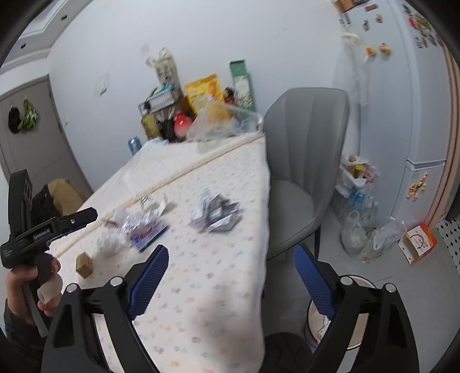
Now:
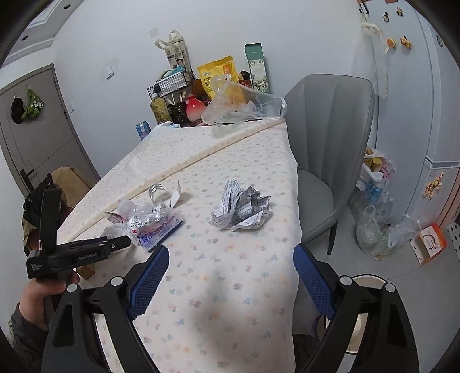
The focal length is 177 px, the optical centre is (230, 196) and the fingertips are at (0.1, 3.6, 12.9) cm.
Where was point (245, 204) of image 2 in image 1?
[216, 209]
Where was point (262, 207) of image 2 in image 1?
[232, 212]
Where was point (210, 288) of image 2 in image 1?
[189, 281]
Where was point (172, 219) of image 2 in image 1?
[159, 224]
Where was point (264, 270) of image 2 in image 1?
[233, 263]
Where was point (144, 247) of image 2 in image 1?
[136, 248]
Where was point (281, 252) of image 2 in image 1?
[247, 248]
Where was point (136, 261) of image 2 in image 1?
[132, 261]
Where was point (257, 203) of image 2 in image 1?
[227, 208]
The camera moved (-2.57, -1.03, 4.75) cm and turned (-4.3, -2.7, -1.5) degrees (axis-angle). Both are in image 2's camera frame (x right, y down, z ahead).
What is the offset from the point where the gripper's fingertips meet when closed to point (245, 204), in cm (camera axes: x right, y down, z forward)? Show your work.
Same point in image 1: (216, 209)
Lens distortion: small
With the camera's turn undone = (216, 209) rotated by (4.3, 2.7, 1.5) degrees = (224, 195)
Disparity in x = 224 - 245 = -21 px
Pixels from centre = 224 - 230 = -6 px
Depth = (focal length * move right - pixels from centre * move ahead) / disparity = (177 * (-2.57) - (-6) * 4.75) / (-21) = (-454.89 - (-28.5)) / (-21) = -426.39 / (-21) = 20.3 cm
Right of the camera = (x - centre x) * depth / focal length = (245 - 230) * 20.3 / 177 = 1.7 cm
Down from the camera = (y - centre y) * depth / focal length = (204 - 196) * 20.3 / 177 = 0.9 cm
Offset = (right, down, depth) - fingertips = (1.7, 0.9, 20.3) - (0.1, 3.6, 12.9) = (1.6, -2.7, 7.4) cm
Between the fingers? no
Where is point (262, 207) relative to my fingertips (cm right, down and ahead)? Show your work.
Same point in image 1: (232, 212)
Lens distortion: small
With the camera's turn undone = (232, 212) rotated by (4.3, 2.7, 1.5) degrees = (240, 199)
Disparity in x = 240 - 262 = -22 px
Pixels from centre = 240 - 230 = 10 px
Depth = (focal length * move right - pixels from centre * move ahead) / disparity = (177 * (-2.57) - 10 * 4.75) / (-22) = (-454.89 - 47.5) / (-22) = -502.39 / (-22) = 22.8 cm
Right of the camera: about 4.3 cm
Down from the camera: about 1.4 cm
Offset = (right, down, depth) - fingertips = (4.3, 1.4, 22.8) - (0.1, 3.6, 12.9) = (4.2, -2.2, 9.9) cm
Between the fingers? no
